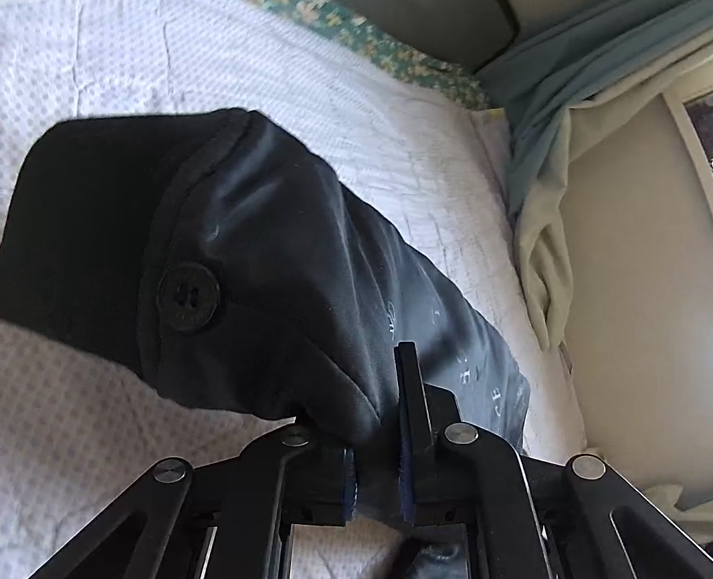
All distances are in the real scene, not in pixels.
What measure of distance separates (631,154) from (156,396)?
105.1 centimetres

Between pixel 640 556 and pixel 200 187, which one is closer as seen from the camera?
pixel 640 556

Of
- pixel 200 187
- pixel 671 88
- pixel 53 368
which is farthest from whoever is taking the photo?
pixel 671 88

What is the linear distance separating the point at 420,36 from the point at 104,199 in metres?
0.799

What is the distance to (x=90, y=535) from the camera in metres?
0.047

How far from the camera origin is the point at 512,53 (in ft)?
2.844

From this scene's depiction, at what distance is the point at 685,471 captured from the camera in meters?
0.828

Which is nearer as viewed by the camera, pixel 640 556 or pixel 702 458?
pixel 640 556

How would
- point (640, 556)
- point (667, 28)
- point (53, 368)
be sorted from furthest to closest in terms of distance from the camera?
1. point (667, 28)
2. point (53, 368)
3. point (640, 556)

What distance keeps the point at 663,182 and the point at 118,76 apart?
1071mm

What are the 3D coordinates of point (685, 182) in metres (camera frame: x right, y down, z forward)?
(0.800, -0.242, 0.742)

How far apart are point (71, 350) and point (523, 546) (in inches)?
7.48

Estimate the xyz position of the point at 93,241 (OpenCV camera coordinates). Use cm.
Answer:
(-6.7, -1.1, 9.0)

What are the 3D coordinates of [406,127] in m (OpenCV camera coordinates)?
(0.075, -0.245, 0.588)

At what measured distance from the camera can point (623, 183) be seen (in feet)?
2.710

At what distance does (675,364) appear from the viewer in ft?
2.721

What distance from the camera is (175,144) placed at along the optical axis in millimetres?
88

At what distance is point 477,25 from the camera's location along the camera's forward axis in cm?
73.4

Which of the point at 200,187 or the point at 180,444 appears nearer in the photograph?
the point at 200,187

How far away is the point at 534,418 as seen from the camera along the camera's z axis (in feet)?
2.171

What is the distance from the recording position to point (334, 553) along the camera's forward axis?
0.242 meters

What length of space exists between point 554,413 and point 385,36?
2.701 feet

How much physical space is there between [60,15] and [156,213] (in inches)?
9.27
